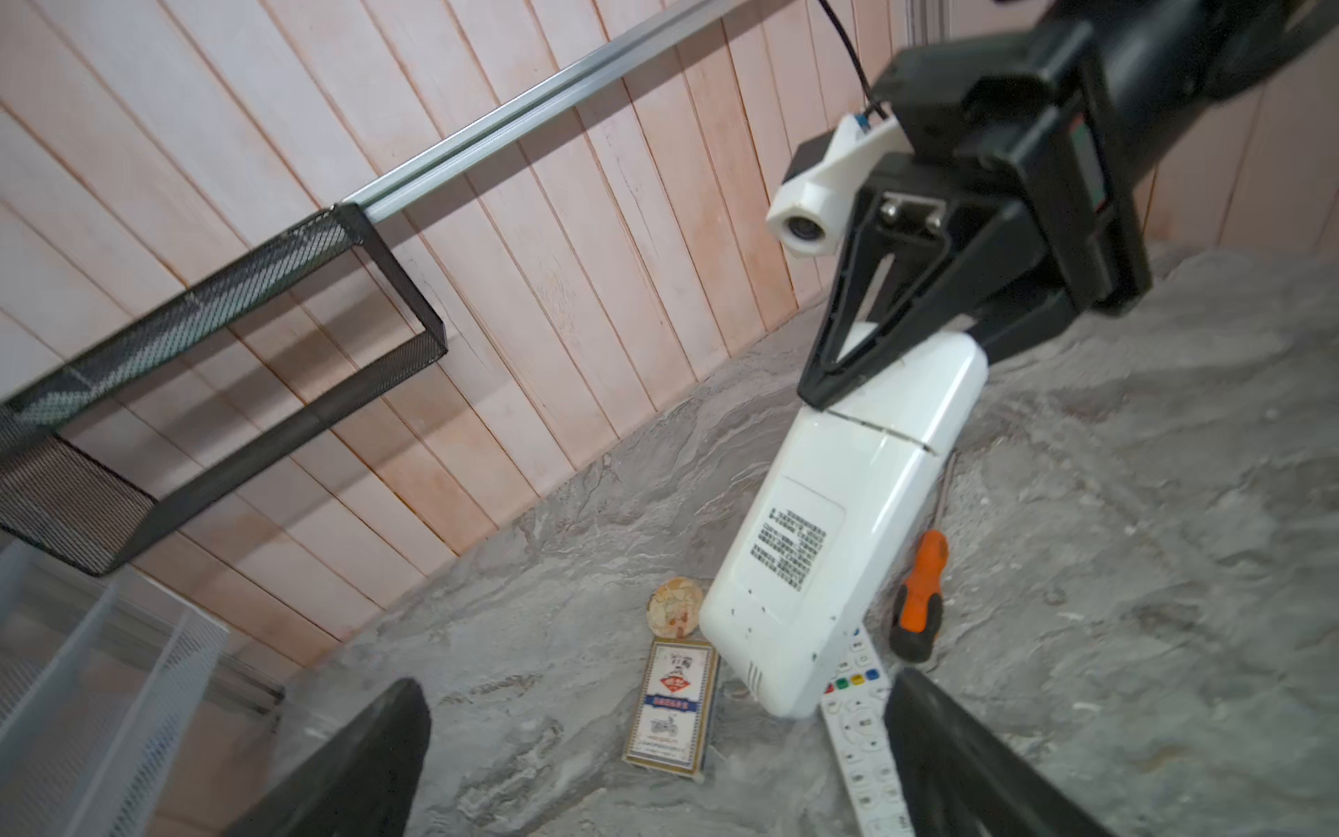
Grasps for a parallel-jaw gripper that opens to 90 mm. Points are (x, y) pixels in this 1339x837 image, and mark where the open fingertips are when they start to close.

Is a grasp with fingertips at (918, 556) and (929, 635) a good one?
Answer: No

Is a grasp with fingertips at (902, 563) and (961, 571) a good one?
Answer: Yes

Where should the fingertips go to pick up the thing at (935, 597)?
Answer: [[883, 591], [960, 605]]

